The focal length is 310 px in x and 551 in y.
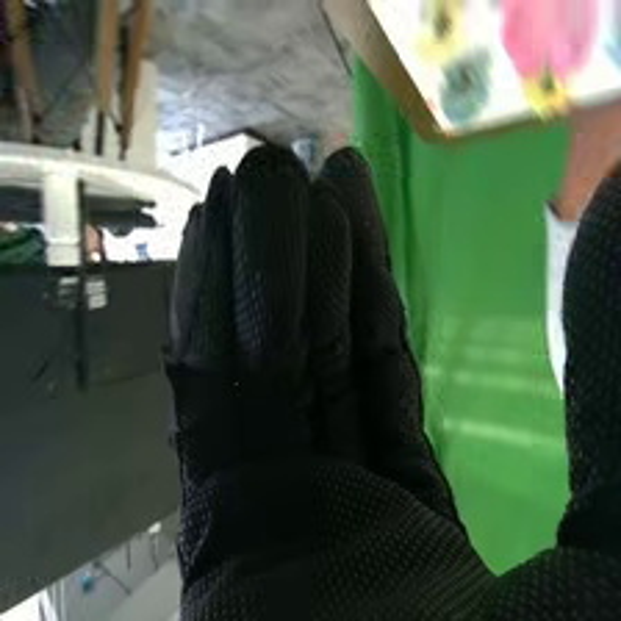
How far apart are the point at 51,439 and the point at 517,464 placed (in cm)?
152.5

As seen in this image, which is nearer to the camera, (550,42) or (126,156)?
(550,42)

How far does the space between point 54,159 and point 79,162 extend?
1.20 inches

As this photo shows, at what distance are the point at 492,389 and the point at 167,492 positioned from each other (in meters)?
1.212

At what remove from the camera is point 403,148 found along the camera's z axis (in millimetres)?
1304

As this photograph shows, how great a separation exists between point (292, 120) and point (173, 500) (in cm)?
192.8

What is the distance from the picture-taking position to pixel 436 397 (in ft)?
4.595

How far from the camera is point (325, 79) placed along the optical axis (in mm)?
1856

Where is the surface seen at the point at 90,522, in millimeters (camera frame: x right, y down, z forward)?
(-443, 239, 615)

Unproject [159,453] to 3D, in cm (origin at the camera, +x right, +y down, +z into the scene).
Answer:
(-35.1, 18.5, 70.9)

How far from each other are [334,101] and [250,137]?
2.749ft

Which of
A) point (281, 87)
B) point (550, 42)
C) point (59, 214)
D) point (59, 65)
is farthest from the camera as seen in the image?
point (281, 87)

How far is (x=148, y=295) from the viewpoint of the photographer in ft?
2.275

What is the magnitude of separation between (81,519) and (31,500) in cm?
8.1

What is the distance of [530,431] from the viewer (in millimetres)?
1245

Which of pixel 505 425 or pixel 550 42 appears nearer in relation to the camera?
pixel 550 42

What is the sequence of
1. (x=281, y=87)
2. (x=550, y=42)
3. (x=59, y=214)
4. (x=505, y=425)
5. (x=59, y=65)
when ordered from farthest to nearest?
(x=281, y=87)
(x=505, y=425)
(x=59, y=65)
(x=59, y=214)
(x=550, y=42)

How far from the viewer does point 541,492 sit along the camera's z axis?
1.258 meters

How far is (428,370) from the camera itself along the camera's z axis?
140.1 cm

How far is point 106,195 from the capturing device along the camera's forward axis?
0.635 m

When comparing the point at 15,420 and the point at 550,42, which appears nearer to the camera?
the point at 550,42

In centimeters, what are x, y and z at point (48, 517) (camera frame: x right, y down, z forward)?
(-48.7, 21.6, 57.1)

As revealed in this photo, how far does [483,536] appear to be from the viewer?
4.497 ft
